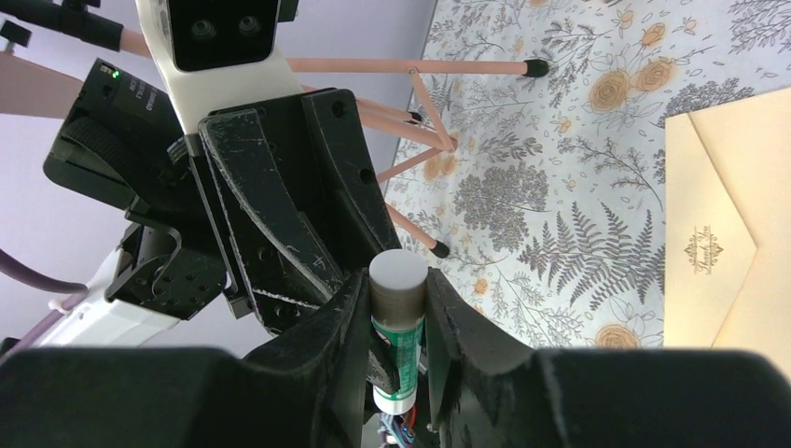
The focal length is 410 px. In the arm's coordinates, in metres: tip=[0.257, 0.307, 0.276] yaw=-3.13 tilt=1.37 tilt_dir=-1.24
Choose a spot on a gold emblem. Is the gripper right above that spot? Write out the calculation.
Gold emblem: pixel (704, 249)
Spot straight below the gripper: (715, 315)
Gap right in the image ≈ 0.004 m
Gap up in the image ≈ 0.048 m
Image right, in the arm's axes = (cos(yaw), sin(yaw)) = (cos(-3.13), sin(-3.13)) = (-1.000, -0.012)
Image up, in the arm's axes = (-sin(yaw), cos(yaw)) = (0.012, -1.000)
Move = gap right * image right + gap up * image up = 0.004 * (-1.000, -0.012) + 0.048 * (0.012, -1.000) = (-0.003, -0.048) m
Target = tip + move = (0.257, 0.307) + (-0.003, -0.048) = (0.254, 0.259) m
Distance to move = sqrt((-0.003)^2 + (-0.048)^2) = 0.048 m
Lined up (within 0.02 m)? 0.048 >= 0.02, so no
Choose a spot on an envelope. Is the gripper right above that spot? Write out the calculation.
Envelope: pixel (728, 139)
Spot straight below the gripper: (715, 315)
Gap right in the image ≈ 0.035 m
Gap up in the image ≈ 0.124 m
Image right, in the arm's axes = (cos(yaw), sin(yaw)) = (cos(-3.13), sin(-3.13)) = (-1.000, -0.012)
Image up, in the arm's axes = (-sin(yaw), cos(yaw)) = (0.012, -1.000)
Move = gap right * image right + gap up * image up = 0.035 * (-1.000, -0.012) + 0.124 * (0.012, -1.000) = (-0.034, -0.124) m
Target = tip + move = (0.257, 0.307) + (-0.034, -0.124) = (0.223, 0.183) m
Distance to move = sqrt((-0.034)^2 + (-0.124)^2) = 0.129 m
Lined up (within 0.02 m)? 0.129 >= 0.02, so no
